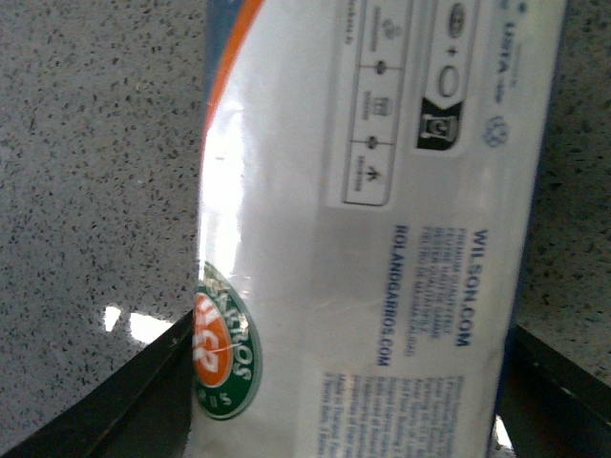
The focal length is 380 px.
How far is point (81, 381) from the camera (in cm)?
17.8
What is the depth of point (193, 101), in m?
0.142
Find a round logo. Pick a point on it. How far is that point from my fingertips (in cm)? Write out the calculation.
Where the fingertips would meet: pixel (335, 318), depth ~ 10.0 cm
Round logo: pixel (227, 353), depth ~ 7.3 cm
Ahead = object depth - fingertip depth = 7.3 - 10.0 = -2.7 cm
Right of the fingertips ~ -2.3 cm
Down from the fingertips ~ 0.1 cm
Straight-line distance = sqrt(ahead**2 + right**2 + down**2) = sqrt((-2.7)**2 + (-2.3)**2 + 0.1**2) = 3.5 cm
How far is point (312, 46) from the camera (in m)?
0.063
